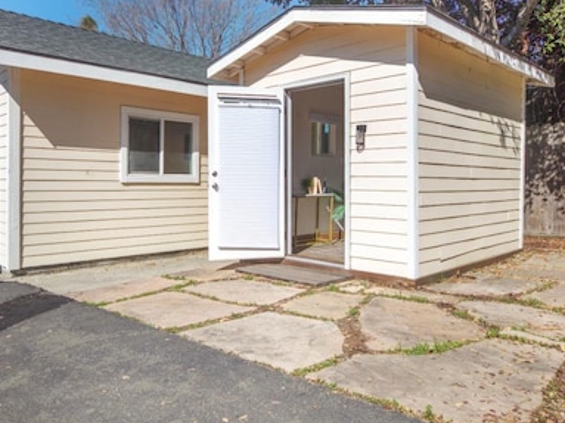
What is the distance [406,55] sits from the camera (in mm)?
4824

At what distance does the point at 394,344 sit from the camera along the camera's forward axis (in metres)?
3.39

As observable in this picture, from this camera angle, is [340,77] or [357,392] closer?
[357,392]

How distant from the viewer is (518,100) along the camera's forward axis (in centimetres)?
719

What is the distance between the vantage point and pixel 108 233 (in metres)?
6.69

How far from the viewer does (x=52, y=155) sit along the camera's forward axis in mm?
6055

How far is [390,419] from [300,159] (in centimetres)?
617

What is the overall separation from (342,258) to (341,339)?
255 centimetres

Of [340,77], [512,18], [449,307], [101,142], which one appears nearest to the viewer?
[449,307]

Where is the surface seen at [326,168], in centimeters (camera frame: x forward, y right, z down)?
(883, 79, -78)

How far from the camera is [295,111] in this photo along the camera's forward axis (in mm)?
8062

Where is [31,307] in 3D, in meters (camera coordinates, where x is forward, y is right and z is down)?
(4.38, -2.26, 0.86)

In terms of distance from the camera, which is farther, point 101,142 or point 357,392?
point 101,142

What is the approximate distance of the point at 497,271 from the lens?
6083 millimetres

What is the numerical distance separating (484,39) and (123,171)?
489 cm

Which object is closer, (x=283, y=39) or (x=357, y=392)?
(x=357, y=392)

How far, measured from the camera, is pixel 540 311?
4.27 meters

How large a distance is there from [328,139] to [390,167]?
3.96 meters

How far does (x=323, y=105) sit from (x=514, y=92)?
3.00 metres

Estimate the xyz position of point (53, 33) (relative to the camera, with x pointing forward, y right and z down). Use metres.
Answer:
(6.85, -3.33, -2.60)

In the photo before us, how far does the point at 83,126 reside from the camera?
6.32m

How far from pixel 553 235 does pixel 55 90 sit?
27.8 ft

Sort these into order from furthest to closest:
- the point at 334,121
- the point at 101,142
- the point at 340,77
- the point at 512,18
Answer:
the point at 512,18, the point at 334,121, the point at 101,142, the point at 340,77
